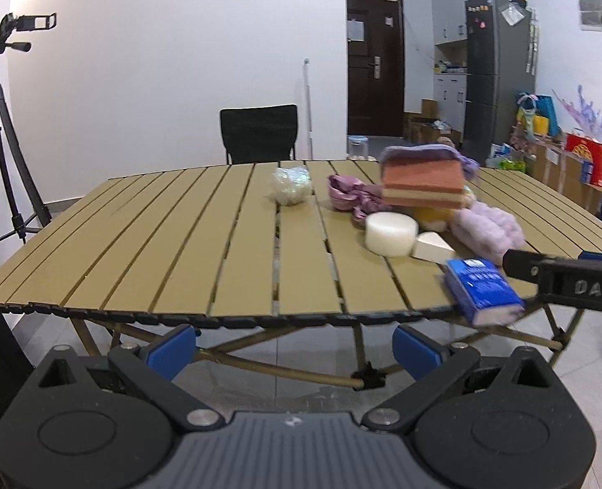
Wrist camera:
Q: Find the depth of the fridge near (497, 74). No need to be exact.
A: 198 cm.
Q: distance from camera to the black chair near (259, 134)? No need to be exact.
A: 133 cm.
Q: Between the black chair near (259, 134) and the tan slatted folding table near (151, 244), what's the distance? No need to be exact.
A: 107 cm.
